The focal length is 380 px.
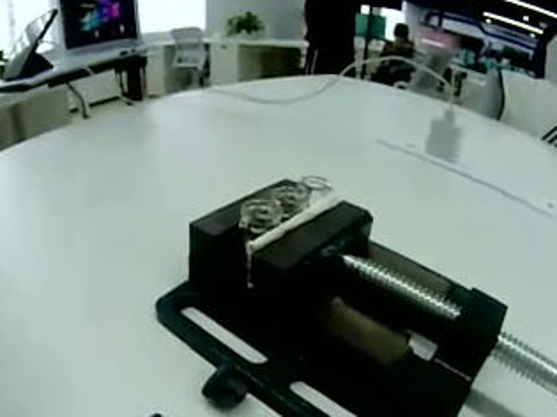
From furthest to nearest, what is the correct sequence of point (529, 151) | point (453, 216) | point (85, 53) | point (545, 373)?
point (85, 53) → point (529, 151) → point (453, 216) → point (545, 373)

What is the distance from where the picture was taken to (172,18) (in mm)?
4259

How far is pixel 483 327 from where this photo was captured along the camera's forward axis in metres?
0.129

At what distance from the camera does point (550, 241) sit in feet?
0.992

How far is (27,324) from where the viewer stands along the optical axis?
17.0cm

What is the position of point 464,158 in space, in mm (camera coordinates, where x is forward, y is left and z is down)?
(489, -261, -84)

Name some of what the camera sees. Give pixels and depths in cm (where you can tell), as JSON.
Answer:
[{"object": "vise", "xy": [349, 326], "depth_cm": 15.2}, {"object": "glass vials", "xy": [282, 209]}]

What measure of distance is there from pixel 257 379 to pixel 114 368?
0.069 m

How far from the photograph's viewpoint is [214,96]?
28.13 inches

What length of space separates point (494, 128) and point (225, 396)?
2.876 ft

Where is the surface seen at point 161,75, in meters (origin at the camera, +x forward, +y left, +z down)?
(4.120, 1.326, -1.642)

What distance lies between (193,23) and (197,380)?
5.144m

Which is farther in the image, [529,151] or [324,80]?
[324,80]

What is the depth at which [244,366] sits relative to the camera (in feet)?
0.499

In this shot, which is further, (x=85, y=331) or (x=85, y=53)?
(x=85, y=53)

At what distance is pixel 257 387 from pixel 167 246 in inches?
5.06

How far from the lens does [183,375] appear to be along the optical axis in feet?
0.496

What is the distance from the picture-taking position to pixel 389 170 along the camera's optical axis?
1.306 feet
